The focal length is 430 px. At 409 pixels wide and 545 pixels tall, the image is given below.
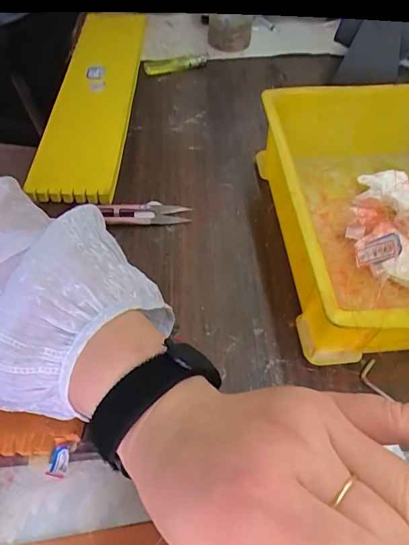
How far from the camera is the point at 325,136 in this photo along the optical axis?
50.3 cm

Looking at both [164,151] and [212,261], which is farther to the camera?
[164,151]

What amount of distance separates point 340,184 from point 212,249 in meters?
0.149

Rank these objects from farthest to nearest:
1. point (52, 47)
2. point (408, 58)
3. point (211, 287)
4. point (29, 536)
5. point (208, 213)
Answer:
point (52, 47)
point (408, 58)
point (208, 213)
point (211, 287)
point (29, 536)

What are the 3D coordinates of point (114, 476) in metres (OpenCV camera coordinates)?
(-0.056, 0.128, 0.268)

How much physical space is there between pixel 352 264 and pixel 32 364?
0.254 m

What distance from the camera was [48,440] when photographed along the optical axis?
268 mm

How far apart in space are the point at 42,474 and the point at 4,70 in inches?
26.58

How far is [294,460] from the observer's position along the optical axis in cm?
13.8

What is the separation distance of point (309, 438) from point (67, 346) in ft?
0.433

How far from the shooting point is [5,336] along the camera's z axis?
9.12 inches

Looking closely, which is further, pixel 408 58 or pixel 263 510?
pixel 408 58

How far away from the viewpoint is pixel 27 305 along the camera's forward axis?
0.772 ft

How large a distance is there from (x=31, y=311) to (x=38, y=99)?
1.866 feet

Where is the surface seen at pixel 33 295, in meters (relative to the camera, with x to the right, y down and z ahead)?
(-0.094, 0.013, 0.235)

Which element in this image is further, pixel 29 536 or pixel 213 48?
pixel 213 48

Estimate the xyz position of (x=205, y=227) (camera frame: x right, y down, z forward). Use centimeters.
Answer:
(0.1, -4.2, 39.5)

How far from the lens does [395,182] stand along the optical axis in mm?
392

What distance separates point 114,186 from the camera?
39.1cm

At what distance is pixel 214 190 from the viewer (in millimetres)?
420

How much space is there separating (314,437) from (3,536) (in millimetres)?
207

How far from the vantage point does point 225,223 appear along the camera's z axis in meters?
0.396

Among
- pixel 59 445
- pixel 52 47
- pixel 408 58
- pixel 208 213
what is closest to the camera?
pixel 59 445
